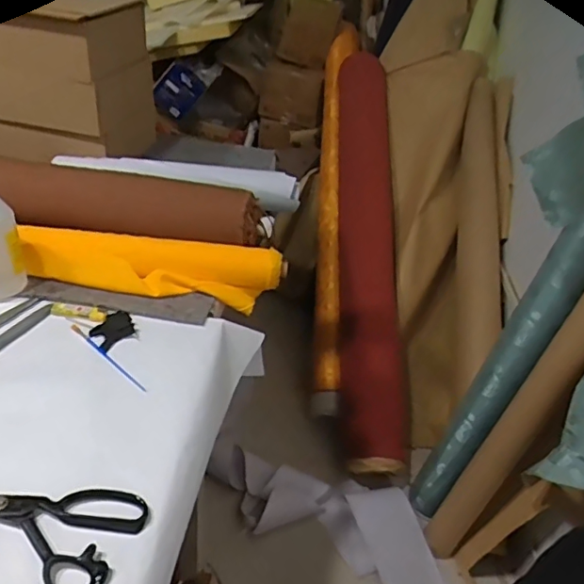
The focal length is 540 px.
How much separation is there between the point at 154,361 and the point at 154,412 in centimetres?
9.2

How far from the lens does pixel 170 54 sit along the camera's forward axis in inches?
81.58

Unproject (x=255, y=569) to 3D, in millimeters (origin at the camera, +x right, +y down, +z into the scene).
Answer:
(-82, 630, 1222)

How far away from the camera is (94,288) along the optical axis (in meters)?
0.83

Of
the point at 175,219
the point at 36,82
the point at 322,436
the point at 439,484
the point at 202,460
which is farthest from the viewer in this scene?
the point at 322,436

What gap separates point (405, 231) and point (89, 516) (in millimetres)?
1409

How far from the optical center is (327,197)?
185.7 cm

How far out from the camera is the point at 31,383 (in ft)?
2.18

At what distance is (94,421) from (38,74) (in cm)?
73.4

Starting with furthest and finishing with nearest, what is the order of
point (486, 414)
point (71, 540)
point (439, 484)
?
point (439, 484), point (486, 414), point (71, 540)

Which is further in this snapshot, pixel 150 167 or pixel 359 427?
pixel 359 427

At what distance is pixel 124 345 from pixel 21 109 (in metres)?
0.64

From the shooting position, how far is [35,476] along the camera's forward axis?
557mm

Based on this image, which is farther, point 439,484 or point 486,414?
point 439,484

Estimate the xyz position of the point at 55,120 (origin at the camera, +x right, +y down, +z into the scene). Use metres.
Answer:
(-0.469, -0.340, 1.065)

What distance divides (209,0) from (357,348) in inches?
59.66

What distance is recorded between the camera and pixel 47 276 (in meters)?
0.83

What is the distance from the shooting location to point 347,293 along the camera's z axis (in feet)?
5.56

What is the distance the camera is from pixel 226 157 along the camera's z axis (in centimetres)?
137.1

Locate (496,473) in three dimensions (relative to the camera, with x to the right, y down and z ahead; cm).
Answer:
(45.6, 40.3, 119.6)

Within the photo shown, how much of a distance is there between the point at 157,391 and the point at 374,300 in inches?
43.25

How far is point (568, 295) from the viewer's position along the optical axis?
0.95 m
